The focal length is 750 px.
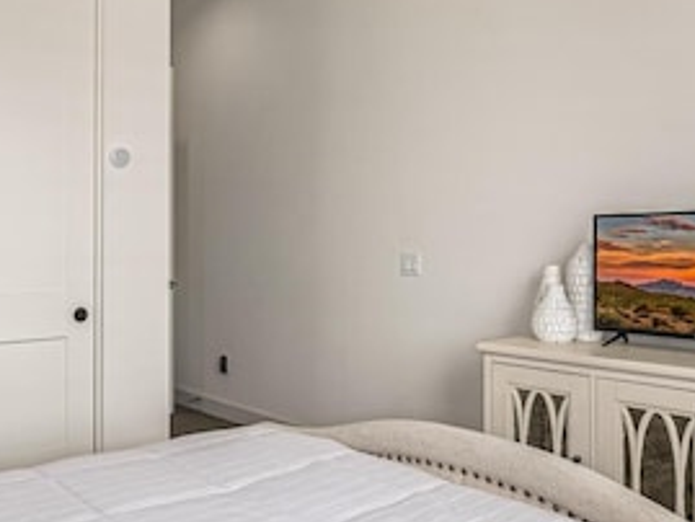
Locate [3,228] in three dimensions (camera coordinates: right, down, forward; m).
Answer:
(-1.17, -0.11, 2.45)

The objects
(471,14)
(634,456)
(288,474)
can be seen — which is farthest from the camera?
(471,14)

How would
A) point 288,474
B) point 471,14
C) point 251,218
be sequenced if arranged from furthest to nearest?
point 251,218 > point 471,14 > point 288,474

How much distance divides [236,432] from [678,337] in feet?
4.84

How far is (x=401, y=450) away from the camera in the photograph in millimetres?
2042

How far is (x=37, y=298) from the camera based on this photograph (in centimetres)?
254

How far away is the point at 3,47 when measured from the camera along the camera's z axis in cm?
244

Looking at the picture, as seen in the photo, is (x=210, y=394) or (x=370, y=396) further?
(x=210, y=394)

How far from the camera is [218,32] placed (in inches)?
181

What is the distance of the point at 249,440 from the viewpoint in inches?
76.0

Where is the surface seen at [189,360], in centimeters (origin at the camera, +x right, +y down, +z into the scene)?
(-107, 66, 493)

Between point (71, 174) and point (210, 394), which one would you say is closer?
point (71, 174)

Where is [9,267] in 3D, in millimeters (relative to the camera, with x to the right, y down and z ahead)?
(-1163, 22, 2471)

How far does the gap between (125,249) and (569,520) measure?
74.1 inches

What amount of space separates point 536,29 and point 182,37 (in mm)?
2717

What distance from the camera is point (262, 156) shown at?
4.31 meters

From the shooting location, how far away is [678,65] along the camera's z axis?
2.64 metres

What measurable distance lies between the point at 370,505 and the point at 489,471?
0.43m

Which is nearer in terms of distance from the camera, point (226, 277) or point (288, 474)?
point (288, 474)

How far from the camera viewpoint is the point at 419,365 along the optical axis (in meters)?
3.50

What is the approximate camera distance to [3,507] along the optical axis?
1427 millimetres

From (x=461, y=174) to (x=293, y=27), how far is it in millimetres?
1438

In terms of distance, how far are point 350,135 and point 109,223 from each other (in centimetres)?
149
